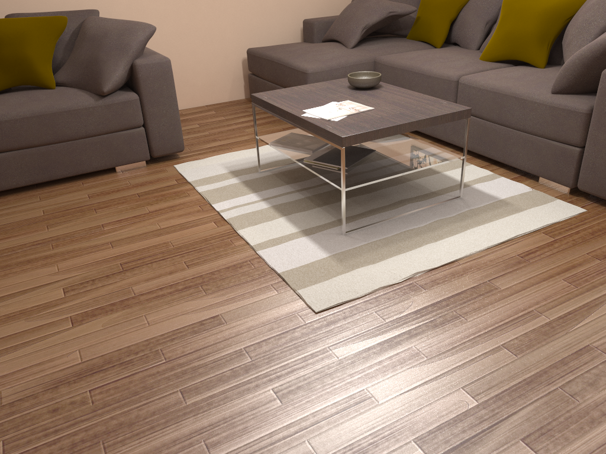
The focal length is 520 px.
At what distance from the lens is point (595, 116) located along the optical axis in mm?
2872

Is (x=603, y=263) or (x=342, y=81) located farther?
(x=342, y=81)

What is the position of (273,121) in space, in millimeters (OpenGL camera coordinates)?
(-275, 971, -4822)

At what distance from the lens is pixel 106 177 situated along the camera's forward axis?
3.78m

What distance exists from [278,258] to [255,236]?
28cm

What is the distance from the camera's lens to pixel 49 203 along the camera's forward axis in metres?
3.41

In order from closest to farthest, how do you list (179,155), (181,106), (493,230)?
(493,230) → (179,155) → (181,106)

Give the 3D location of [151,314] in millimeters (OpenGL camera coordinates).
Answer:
(-665, -382, -2299)

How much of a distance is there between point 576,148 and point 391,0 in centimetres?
276

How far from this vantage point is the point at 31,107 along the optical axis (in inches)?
135

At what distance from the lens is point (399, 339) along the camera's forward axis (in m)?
2.08

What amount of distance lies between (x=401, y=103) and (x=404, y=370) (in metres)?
1.72

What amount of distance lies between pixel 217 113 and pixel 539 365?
3.99 m

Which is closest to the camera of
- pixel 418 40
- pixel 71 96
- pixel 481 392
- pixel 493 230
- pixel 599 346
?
pixel 481 392

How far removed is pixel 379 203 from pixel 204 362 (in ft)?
5.19

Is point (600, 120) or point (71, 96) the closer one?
point (600, 120)

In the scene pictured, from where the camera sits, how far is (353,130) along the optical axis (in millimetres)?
2664

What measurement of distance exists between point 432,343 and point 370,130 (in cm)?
112

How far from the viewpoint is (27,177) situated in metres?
3.54

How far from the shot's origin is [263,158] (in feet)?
12.9

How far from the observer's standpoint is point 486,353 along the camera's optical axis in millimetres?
1988

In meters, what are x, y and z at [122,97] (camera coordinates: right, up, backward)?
(-1.25, 0.90, -3.64)
